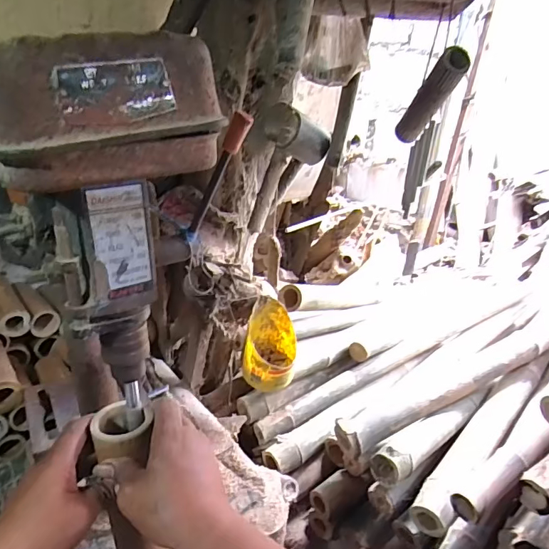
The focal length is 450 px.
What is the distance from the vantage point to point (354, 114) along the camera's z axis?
2.153m

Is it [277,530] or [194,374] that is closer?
[277,530]

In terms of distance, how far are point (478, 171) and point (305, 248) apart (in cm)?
114.5

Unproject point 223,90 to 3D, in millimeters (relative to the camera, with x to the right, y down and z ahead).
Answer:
(-86, -312, 778)

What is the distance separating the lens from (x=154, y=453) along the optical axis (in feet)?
1.235

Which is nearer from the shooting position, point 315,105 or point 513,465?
point 513,465

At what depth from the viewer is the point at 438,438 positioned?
812 millimetres

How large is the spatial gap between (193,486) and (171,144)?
264 mm

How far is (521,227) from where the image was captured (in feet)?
6.472

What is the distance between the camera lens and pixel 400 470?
71.8 cm

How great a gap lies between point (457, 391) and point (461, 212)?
1647mm

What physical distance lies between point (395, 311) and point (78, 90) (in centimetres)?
108.0

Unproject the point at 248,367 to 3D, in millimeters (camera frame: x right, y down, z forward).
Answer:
(-46, 161, 784)

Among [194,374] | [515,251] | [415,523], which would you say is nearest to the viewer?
[415,523]

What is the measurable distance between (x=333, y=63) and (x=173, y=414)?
24.10 inches

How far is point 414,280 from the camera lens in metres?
1.865

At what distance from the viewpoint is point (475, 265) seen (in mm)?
2128

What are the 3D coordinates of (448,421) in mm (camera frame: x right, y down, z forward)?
(334, 282, 856)

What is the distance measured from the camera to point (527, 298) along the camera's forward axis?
1.302 m

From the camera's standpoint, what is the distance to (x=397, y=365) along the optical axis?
1.065m

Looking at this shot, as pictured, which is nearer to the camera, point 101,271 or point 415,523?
point 101,271

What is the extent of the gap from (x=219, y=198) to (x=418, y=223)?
144.3 centimetres

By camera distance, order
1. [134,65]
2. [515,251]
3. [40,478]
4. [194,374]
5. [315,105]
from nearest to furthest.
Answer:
[134,65] < [40,478] < [194,374] < [315,105] < [515,251]
